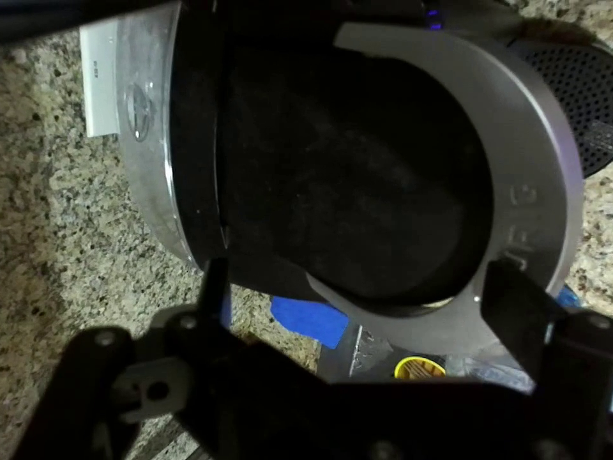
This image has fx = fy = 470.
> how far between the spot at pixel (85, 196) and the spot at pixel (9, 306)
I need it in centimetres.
11.6
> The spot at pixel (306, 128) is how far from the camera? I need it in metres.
0.217
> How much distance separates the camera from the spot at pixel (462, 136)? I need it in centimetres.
18.5
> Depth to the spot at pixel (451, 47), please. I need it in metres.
0.179
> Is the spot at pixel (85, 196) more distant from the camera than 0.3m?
yes
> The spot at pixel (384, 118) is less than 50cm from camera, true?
yes
